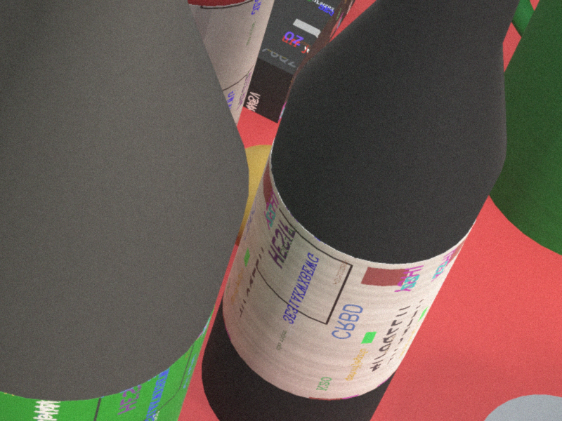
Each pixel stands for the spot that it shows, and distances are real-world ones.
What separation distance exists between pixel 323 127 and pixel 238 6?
0.100 m

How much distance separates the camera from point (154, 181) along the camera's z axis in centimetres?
31.2

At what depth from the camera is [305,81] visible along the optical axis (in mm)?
424

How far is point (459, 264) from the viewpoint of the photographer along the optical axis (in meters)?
0.584

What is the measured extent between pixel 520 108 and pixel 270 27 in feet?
0.313

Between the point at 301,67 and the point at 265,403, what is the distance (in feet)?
0.473

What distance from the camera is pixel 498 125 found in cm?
41.6

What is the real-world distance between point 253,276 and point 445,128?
0.302ft

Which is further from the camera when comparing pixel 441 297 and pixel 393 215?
pixel 441 297

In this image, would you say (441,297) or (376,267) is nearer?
(376,267)

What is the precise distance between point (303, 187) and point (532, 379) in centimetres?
17.1

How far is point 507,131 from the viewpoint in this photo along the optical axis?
585 millimetres

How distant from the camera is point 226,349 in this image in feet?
1.652

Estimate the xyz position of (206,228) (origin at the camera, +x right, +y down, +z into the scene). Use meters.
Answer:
(-0.015, 0.004, 0.329)

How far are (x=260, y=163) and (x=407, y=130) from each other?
0.489 ft

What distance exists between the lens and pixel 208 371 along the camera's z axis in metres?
0.524

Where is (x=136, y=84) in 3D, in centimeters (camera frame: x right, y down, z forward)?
(-2.6, -2.3, 29.8)

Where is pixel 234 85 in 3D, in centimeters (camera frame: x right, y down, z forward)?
(-1.5, -4.1, 53.8)

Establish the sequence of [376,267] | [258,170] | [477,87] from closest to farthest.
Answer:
[477,87] → [376,267] → [258,170]

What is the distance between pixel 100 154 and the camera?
304mm

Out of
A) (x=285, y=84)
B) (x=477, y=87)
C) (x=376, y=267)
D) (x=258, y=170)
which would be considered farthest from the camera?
(x=285, y=84)

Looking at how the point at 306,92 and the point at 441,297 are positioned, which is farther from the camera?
the point at 441,297

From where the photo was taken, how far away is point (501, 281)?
0.584 metres
